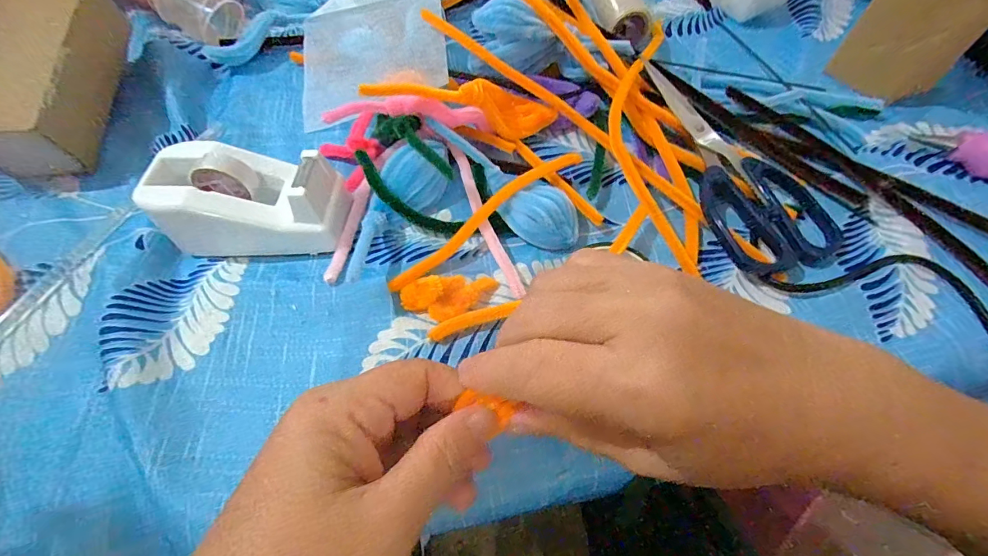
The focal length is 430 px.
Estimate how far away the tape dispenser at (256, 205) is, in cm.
25.1
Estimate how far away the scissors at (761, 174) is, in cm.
28.2
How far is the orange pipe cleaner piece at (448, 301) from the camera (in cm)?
23.4
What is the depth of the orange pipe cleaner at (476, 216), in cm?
26.1
